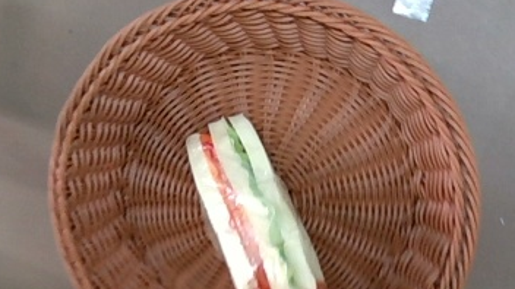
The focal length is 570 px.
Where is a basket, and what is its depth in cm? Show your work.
Position in the image: (406, 135)
Edges: (49, 195), (479, 195)
Size in the image = 479 - 49 = 430 px
Actual size ≈ 29.2 cm
Depth = focal length · actual size / size in the image = 570 · 29.2 / 430 = 38.7 cm
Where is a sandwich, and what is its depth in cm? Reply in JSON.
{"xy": [255, 225], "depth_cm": 35.1}
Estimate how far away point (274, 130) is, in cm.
41.1
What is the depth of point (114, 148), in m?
0.419
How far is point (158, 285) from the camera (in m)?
0.452
